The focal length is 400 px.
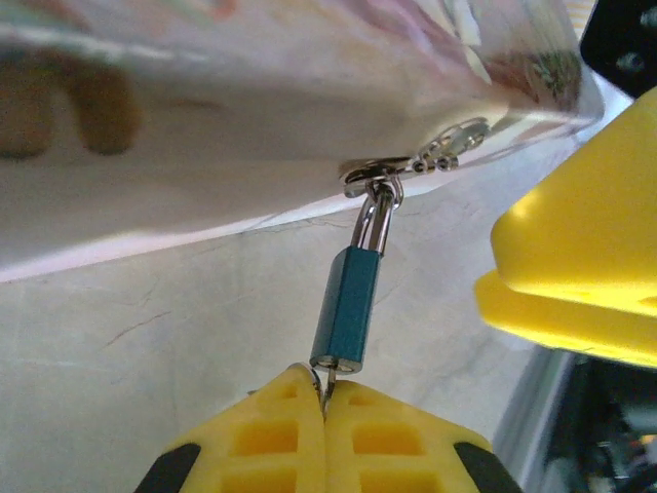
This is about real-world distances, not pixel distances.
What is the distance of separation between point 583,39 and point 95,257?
0.578 feet

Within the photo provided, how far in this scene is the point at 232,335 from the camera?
12.3cm

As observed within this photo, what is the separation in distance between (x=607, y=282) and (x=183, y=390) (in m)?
0.101

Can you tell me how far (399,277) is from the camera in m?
0.183

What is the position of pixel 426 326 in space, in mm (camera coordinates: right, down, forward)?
(48, 36, 187)

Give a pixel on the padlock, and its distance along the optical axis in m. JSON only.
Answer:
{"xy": [349, 309], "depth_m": 0.086}

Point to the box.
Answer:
(256, 91)

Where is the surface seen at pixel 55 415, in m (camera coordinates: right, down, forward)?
(-0.060, 0.038, 0.090)

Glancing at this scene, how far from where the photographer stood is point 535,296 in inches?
5.01

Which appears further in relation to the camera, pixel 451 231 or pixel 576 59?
pixel 451 231

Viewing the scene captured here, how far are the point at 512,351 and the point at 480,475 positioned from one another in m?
0.200

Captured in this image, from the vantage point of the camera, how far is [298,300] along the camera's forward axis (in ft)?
0.468

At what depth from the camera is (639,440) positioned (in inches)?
10.85

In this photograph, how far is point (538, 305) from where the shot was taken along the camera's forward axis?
12.6 centimetres

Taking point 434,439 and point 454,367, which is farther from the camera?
point 454,367

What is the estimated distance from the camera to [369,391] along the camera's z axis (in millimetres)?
82

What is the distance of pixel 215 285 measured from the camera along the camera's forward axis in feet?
0.406

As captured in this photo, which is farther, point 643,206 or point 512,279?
point 512,279

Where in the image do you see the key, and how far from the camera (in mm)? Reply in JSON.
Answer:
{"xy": [327, 388], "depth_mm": 84}

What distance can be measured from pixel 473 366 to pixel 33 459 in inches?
7.17
